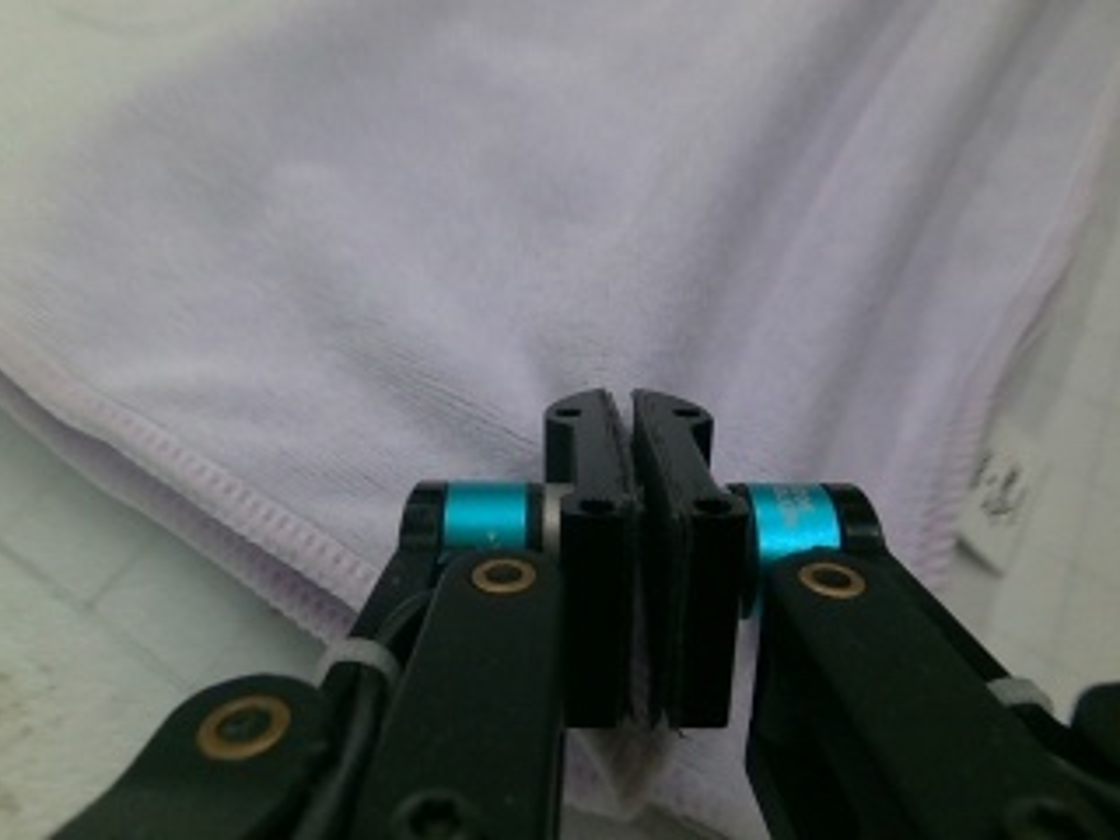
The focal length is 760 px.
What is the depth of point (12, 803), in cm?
10.7
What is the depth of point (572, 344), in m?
0.146
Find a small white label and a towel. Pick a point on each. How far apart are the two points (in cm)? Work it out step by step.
Small white label: at (1013, 460), depth ≈ 14.8 cm
Towel: at (446, 211), depth ≈ 17.2 cm
Gap in the image plane ≈ 12.7 cm
Depth gap = 17.2 - 14.8 = 2.4 cm
Total distance = √(gap in the image plane² + depth gap²) = √(12.7² + 2.4²) = 12.9 cm
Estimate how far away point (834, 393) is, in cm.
14.6
